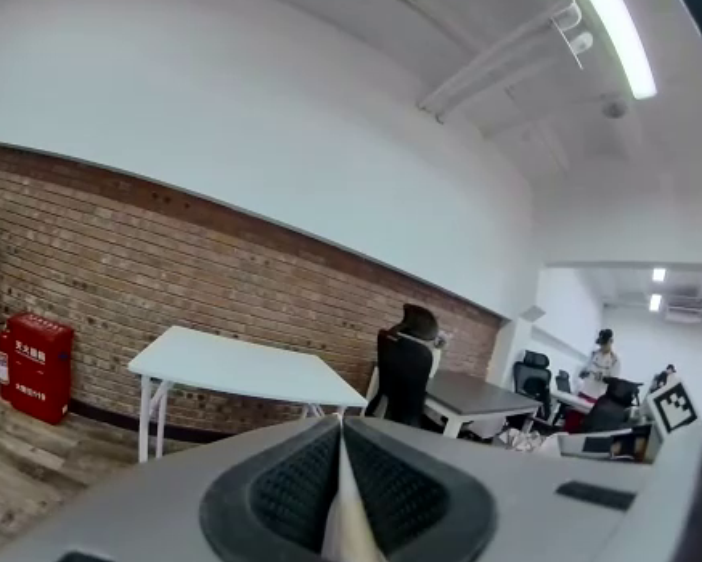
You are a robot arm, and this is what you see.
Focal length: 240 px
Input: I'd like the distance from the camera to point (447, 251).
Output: 1896 millimeters
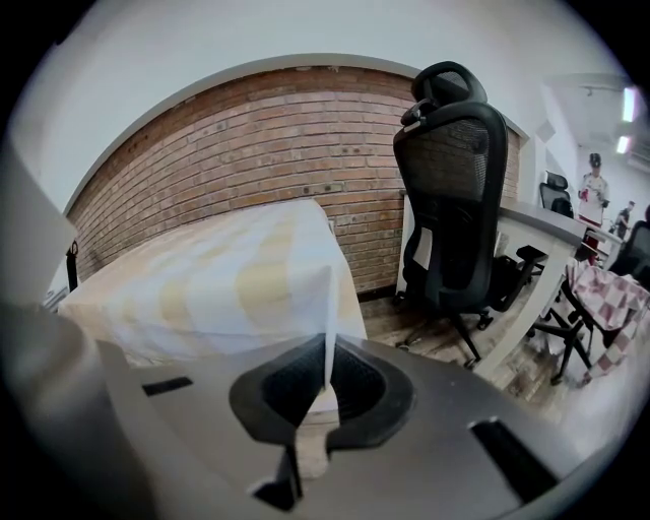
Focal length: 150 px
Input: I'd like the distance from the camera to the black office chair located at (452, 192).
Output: 378 millimeters
